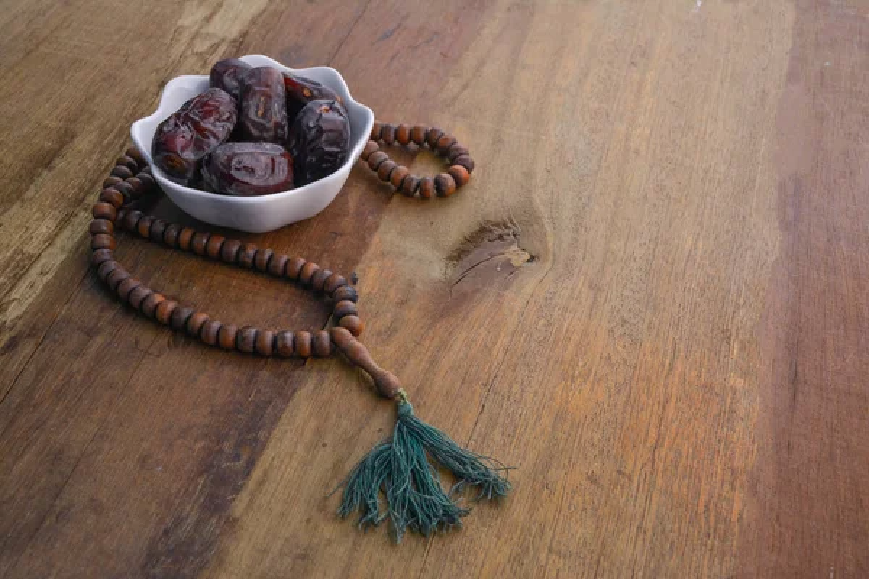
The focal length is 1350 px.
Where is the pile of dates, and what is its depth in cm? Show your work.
Position in the image: (254, 133)
Opposite edges: (151, 145), (348, 122)
Apparent size = sqrt((348 - 151)**2 + (145 - 122)**2) = 198 px
Physical size ~ 8.4 cm
Distance = focal length * physical size / apparent size = 1350 * 8.4 / 198 = 57.3 cm
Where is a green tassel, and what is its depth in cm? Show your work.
Position in the image: (417, 479)
Opposite edges: (343, 491), (504, 466)
Apparent size = sqrt((504 - 343)**2 + (491 - 466)**2) = 163 px
Physical size ~ 6.2 cm
Distance = focal length * physical size / apparent size = 1350 * 6.2 / 163 = 51.3 cm
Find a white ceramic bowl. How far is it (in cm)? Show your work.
Position in the image: (255, 206)
Opposite edges: (148, 162), (359, 154)
Apparent size = sqrt((359 - 148)**2 + (162 - 154)**2) = 211 px
Physical size ~ 8.9 cm
Distance = focal length * physical size / apparent size = 1350 * 8.9 / 211 = 56.9 cm
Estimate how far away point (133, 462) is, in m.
0.513
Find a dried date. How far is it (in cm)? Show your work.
Position in the image: (193, 133)
Opposite edges: (162, 170), (228, 93)
Apparent size = sqrt((228 - 162)**2 + (170 - 93)**2) = 101 px
Physical size ~ 4.2 cm
Distance = focal length * physical size / apparent size = 1350 * 4.2 / 101 = 56.1 cm
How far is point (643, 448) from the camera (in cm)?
52.7
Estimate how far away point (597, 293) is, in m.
0.578
